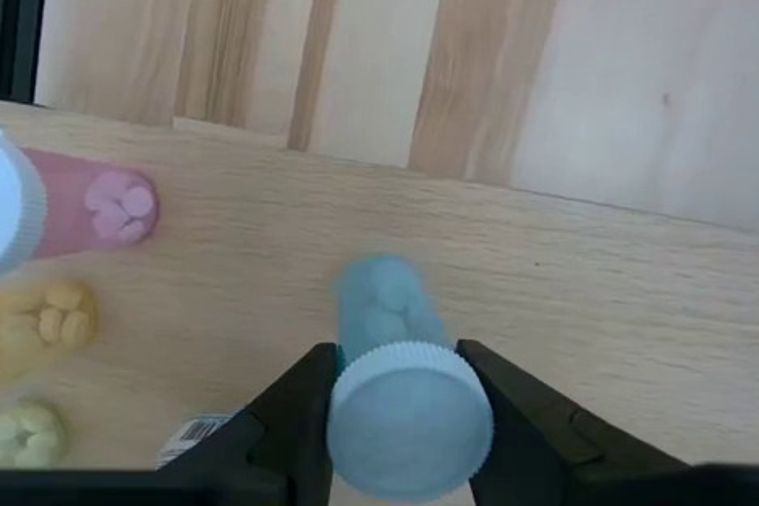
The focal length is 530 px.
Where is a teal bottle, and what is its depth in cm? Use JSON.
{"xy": [397, 385], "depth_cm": 7.9}
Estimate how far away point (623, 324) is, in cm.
14.5
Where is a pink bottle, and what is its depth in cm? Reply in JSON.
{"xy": [12, 204], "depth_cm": 9.0}
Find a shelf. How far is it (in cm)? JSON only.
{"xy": [725, 354], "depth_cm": 14.4}
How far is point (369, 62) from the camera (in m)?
0.185
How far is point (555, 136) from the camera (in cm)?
18.3
